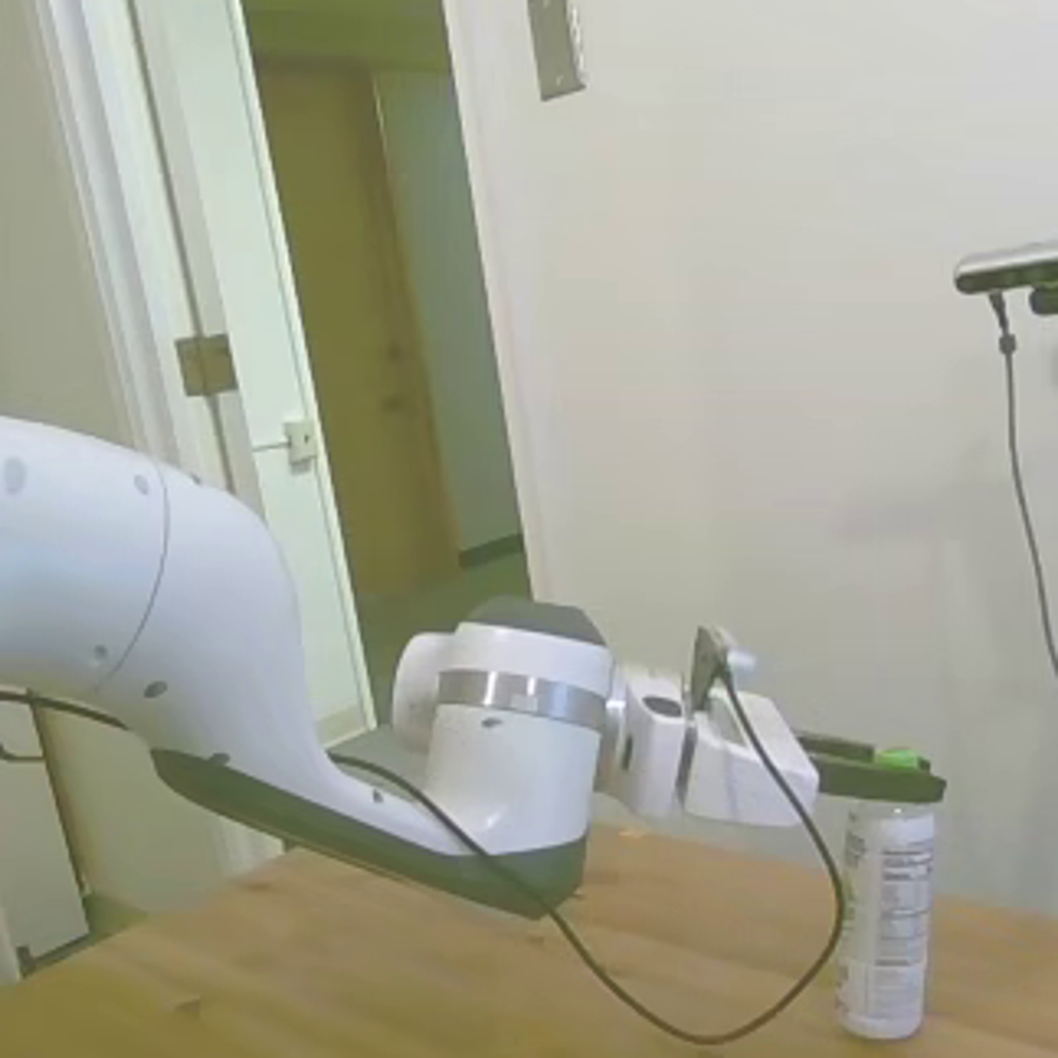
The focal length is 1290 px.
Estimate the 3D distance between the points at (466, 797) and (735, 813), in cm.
16.0
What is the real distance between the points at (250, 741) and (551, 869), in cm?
18.5
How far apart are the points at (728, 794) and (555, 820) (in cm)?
11.0
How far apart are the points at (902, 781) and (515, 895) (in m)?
0.28
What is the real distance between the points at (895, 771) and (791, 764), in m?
0.11
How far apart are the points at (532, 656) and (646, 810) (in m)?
0.12
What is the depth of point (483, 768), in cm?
68.9
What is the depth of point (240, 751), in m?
0.58
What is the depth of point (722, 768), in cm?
74.1
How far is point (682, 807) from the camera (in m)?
0.76
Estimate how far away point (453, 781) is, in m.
0.69
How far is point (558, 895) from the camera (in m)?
0.70
